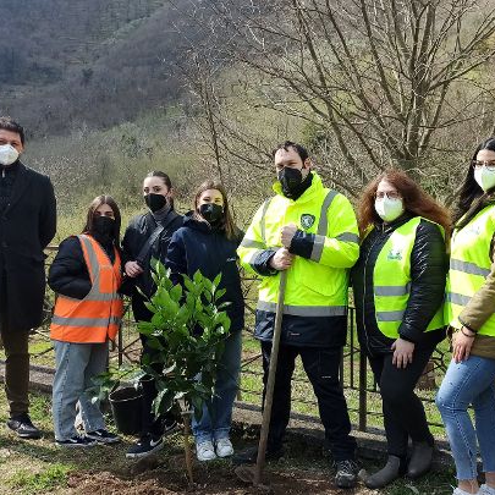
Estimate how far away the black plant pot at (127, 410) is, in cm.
395.7
